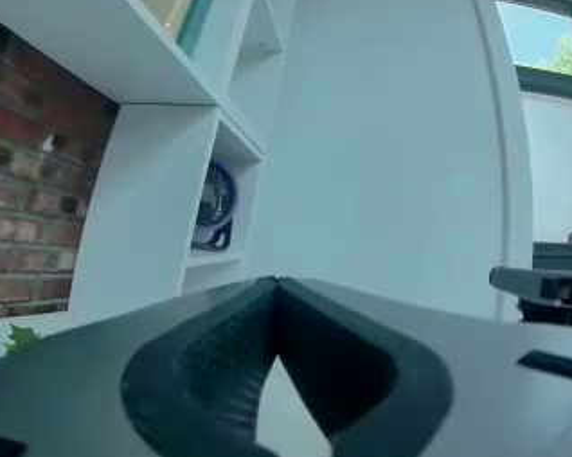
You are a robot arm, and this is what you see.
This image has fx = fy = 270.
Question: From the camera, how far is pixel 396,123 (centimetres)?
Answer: approximately 80.6 cm

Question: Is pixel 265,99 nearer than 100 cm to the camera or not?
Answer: yes

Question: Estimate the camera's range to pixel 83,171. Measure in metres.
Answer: approximately 0.499 m

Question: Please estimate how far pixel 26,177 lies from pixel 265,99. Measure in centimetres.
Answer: approximately 58.5 cm

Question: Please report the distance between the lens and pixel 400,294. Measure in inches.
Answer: approximately 31.2 in

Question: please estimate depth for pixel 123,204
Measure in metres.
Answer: approximately 0.428 m

